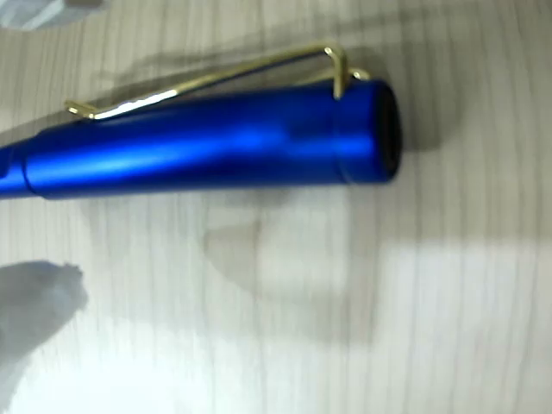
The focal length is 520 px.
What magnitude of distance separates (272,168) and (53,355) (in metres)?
0.076

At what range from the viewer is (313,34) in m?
0.071

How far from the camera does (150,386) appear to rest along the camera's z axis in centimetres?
8.8

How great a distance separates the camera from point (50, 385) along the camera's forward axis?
10.3 cm

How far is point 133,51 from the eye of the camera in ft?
0.275

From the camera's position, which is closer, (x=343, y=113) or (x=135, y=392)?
(x=343, y=113)

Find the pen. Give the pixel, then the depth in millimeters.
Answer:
(206, 142), 64 millimeters

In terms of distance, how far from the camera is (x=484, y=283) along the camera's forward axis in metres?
0.064

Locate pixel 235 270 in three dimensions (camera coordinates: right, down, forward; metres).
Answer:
(-0.010, 0.008, 0.079)

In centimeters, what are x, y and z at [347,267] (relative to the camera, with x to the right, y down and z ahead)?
(0.6, 0.7, 7.2)

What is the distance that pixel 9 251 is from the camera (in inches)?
4.12

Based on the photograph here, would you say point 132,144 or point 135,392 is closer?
point 132,144

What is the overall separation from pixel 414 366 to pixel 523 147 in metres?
0.034

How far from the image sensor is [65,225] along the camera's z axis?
0.095 metres

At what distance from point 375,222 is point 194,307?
0.112 ft

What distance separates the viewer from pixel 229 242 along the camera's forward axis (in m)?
0.079

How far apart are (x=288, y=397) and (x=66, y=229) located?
0.056m
